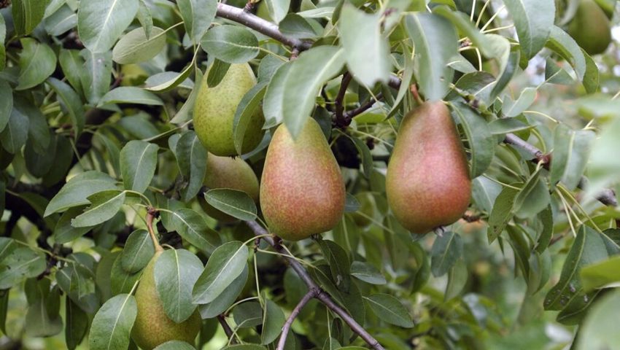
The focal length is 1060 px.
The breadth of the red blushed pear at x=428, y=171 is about six centimetres.
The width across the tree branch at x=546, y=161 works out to one centimetre.
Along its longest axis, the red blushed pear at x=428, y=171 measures nine centimetres.
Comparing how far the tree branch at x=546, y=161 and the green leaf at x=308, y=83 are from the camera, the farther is the tree branch.
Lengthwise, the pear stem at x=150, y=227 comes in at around four centimetres.
